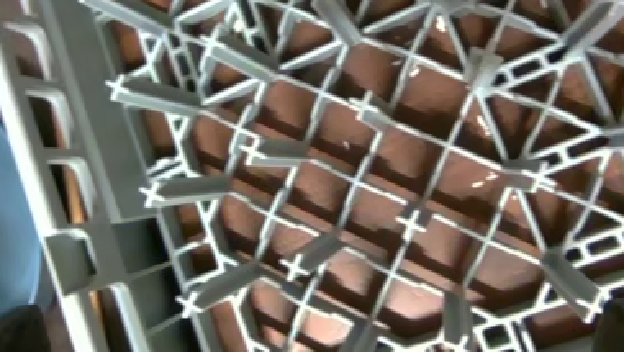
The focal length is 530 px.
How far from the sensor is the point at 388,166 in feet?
1.000

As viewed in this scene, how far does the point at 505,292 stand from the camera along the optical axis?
290 mm

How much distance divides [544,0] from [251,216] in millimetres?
205

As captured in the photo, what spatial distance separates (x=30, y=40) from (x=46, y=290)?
0.158 m

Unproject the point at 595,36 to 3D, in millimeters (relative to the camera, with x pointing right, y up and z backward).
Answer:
(134, 66, -243)

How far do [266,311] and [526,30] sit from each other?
0.220m

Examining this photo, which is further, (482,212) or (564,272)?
(482,212)

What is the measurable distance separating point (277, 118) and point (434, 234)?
114 mm

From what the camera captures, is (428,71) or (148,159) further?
(148,159)

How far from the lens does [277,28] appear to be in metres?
0.316

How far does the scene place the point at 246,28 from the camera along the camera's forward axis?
315mm

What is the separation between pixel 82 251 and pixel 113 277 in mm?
21

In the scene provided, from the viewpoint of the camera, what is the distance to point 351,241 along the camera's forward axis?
0.310 m

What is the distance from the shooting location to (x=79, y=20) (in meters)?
0.325

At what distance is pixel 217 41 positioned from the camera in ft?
1.000

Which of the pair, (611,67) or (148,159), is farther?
(148,159)

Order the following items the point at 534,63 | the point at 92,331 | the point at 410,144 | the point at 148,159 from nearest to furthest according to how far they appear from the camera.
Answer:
the point at 92,331 → the point at 534,63 → the point at 410,144 → the point at 148,159

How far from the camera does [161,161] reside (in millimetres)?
328

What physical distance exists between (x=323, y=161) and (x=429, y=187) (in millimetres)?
62

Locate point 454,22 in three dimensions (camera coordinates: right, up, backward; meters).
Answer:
(0.079, 0.086, -0.290)

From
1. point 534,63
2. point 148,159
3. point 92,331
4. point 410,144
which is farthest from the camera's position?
point 148,159

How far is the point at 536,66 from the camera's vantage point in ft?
0.906

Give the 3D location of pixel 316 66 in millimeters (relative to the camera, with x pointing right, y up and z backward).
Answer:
(3, 65, -311)
